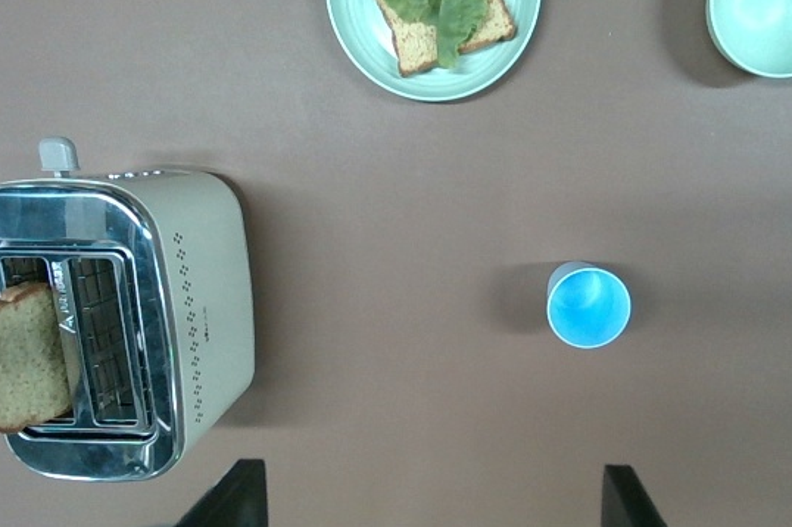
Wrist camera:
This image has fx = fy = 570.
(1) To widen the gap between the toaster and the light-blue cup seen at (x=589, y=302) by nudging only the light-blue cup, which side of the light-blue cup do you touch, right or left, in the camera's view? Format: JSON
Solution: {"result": "left"}
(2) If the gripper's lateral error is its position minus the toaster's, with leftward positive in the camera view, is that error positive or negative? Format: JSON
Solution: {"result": "negative"}
